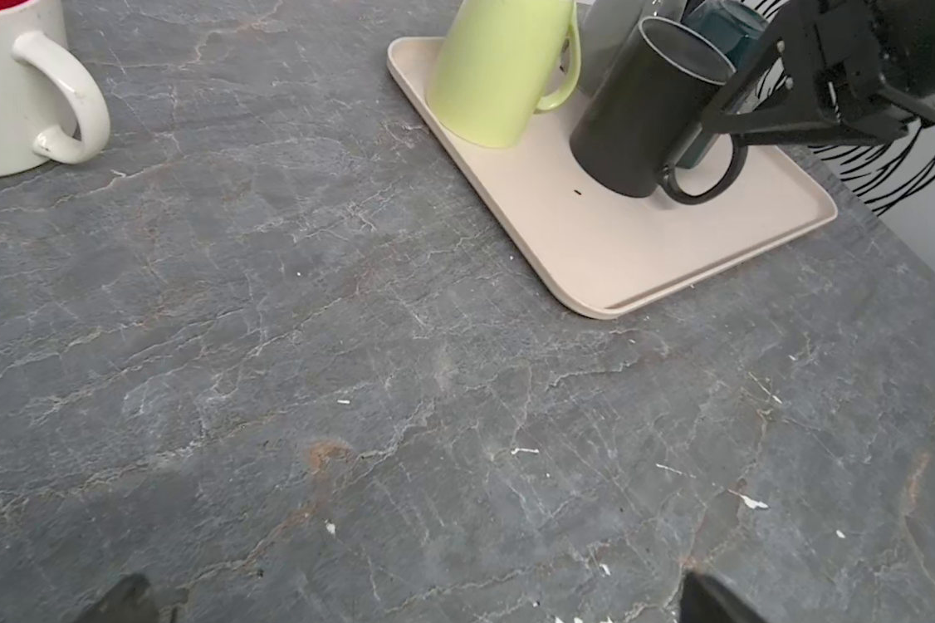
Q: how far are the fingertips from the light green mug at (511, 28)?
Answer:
13.3 inches.
